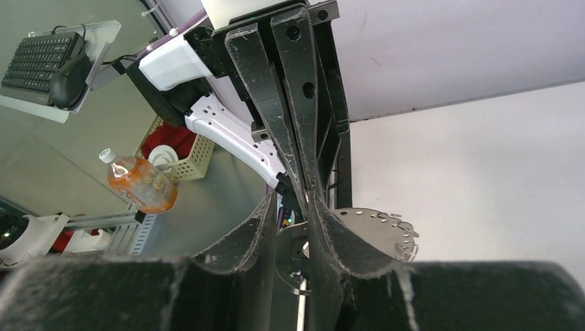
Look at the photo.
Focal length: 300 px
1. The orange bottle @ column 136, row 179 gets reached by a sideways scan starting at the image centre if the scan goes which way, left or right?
left
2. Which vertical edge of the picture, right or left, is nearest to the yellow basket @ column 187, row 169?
left
